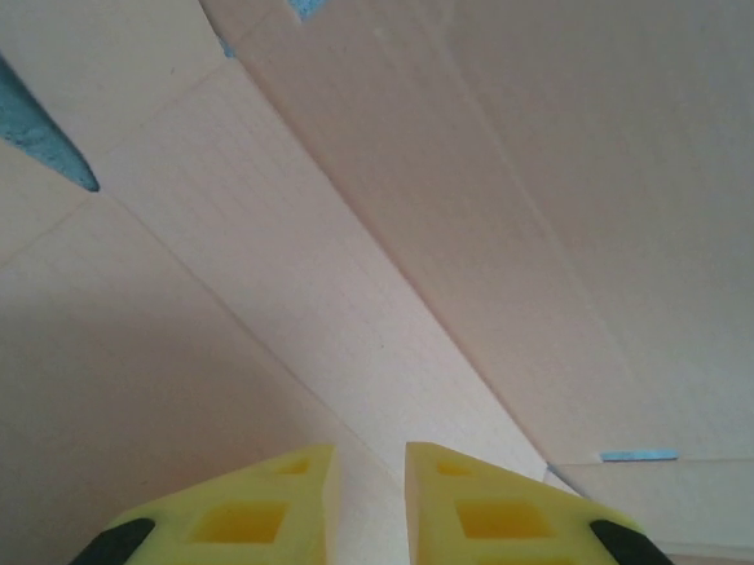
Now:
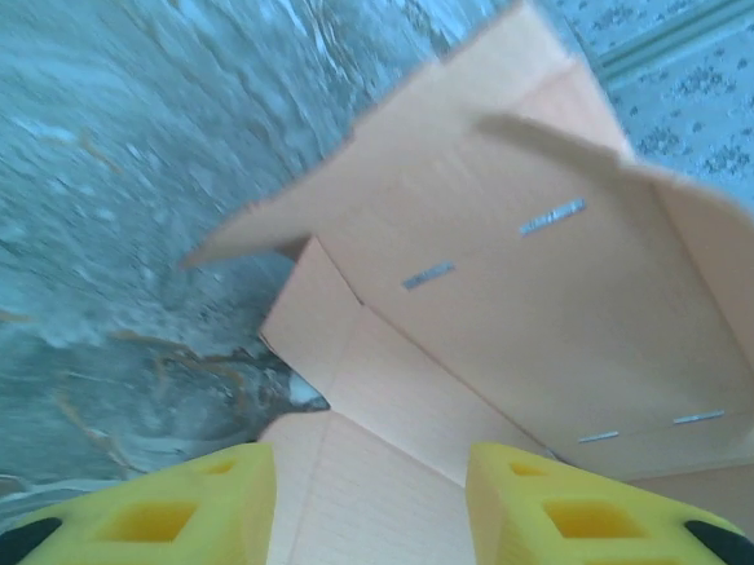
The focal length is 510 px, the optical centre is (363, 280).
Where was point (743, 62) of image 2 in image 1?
out of view
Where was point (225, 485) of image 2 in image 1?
on the gripper
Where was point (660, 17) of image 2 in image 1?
out of view
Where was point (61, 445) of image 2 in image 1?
out of view
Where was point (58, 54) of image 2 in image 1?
out of view
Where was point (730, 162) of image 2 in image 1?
out of view
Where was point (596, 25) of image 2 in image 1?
out of view
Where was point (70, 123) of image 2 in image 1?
out of view
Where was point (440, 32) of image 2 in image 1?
out of view
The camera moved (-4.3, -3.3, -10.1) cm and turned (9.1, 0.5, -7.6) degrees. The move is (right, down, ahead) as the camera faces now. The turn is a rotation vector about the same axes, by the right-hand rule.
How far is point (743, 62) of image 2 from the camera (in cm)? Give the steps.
Same point in image 1: out of view, so can't triangulate
Estimated depth ≈ 64.3 cm
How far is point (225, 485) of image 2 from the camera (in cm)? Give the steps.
Same point in image 1: it moves with the camera, so can't triangulate
Estimated depth ≈ 7.2 cm
